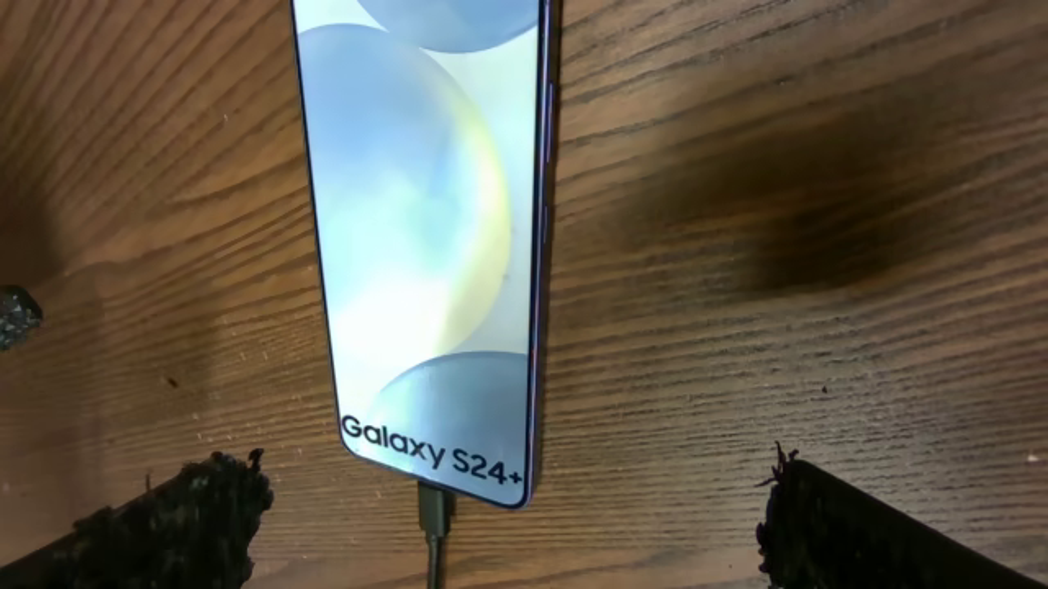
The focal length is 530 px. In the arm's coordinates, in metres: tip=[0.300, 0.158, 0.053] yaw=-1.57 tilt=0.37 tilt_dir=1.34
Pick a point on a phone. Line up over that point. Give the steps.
Phone: pixel (429, 231)
Spot straight below the gripper: (599, 345)
Error right in the picture ≈ -0.048 m
Error up in the picture ≈ 0.031 m
Picture right, in the arm's axes = (cos(yaw), sin(yaw)) = (cos(-1.57), sin(-1.57)) = (0.001, -1.000)
Picture up, in the arm's axes = (-sin(yaw), cos(yaw)) = (1.000, 0.001)
Move = error right × picture right + error up × picture up = -0.048 × (0.001, -1.000) + 0.031 × (1.000, 0.001) = (0.031, 0.048) m
New position = tip + move = (0.300, 0.158) + (0.031, 0.048) = (0.331, 0.206) m
Distance to move = √(0.031² + 0.048²) = 0.057 m
Lined up before the move (within 0.02 m)? 0.057 ≥ 0.02, so no
